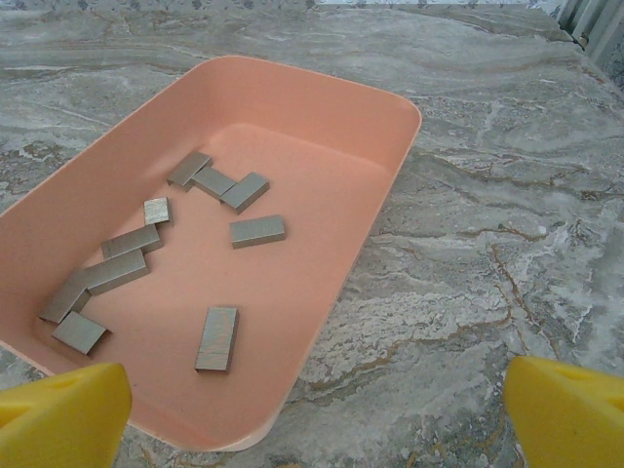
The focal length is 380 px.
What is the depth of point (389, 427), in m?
0.141
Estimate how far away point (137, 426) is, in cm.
10.5
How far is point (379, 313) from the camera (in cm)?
16.9
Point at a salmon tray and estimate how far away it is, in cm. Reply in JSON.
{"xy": [390, 97], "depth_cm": 19.7}
